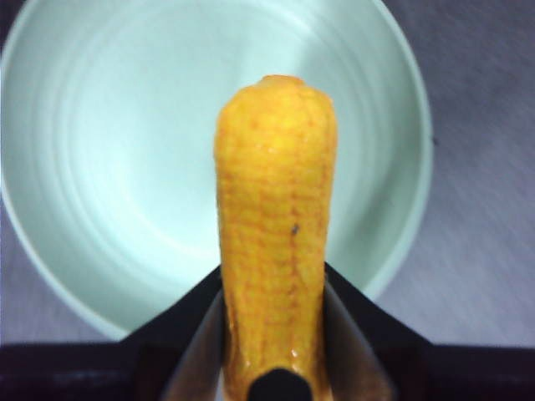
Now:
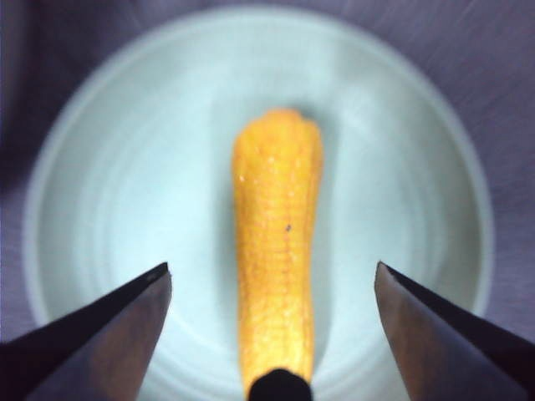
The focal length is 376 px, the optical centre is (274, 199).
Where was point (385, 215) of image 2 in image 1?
[340, 127]
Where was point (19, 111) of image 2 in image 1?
out of view
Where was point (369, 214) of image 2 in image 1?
hidden
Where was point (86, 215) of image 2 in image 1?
[53, 137]
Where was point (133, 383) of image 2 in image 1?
on the gripper
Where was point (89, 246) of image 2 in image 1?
[61, 167]
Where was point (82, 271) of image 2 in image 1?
[58, 191]
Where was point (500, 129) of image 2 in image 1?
[451, 38]
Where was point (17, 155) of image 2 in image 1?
out of view
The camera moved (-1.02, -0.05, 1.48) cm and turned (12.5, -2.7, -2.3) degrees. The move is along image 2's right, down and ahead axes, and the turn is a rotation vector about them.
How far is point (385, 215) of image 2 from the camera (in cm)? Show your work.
Same point in image 1: (340, 127)
Lens distortion: small
Without the rotation = (340, 127) rotated by (-12.5, 2.7, 2.3) degrees = (358, 213)
Parallax in x = 358 - 385 = -27 px
Pixels from centre = 358 - 274 = 84 px
Depth = (focal length * move right - pixels from centre * move ahead) / parallax = (376 * (-1.02) - 84 * 1.48) / (-27) = (-383.52 - 124.32) / (-27) = -507.84 / (-27) = 18.8 cm
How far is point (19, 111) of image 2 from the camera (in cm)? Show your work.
Same point in image 1: out of view, so can't triangulate
Estimated depth ~ 19.6 cm
